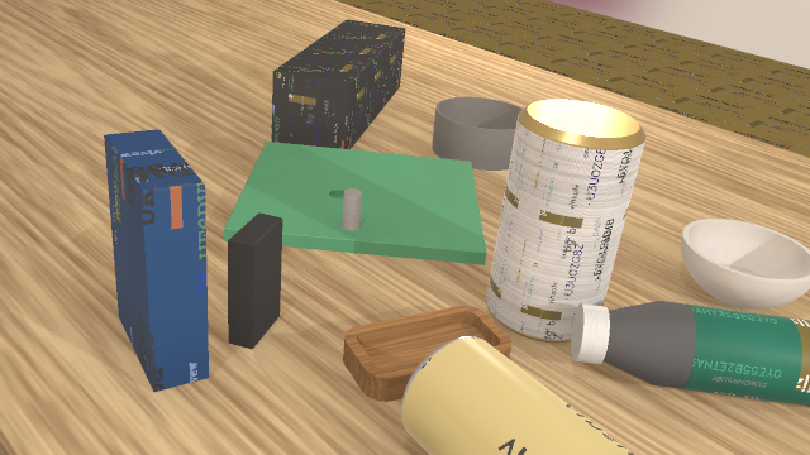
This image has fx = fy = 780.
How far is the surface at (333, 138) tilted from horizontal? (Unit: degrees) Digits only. 90
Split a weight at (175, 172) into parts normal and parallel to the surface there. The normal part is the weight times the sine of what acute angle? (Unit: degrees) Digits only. 90
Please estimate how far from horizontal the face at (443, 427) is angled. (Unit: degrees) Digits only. 73
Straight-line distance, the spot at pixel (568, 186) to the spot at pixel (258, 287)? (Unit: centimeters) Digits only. 16.2
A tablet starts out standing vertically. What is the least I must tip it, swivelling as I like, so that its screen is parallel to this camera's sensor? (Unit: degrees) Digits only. 27
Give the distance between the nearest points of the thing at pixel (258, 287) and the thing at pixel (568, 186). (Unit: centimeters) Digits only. 11.9
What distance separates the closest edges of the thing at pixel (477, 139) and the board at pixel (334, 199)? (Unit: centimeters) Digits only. 0.7
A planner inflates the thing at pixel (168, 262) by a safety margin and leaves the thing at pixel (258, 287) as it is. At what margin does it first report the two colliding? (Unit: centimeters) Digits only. 1.8
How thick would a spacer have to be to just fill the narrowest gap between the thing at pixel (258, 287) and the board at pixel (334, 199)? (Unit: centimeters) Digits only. 7.6
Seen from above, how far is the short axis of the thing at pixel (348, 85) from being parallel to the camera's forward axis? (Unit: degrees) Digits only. 78
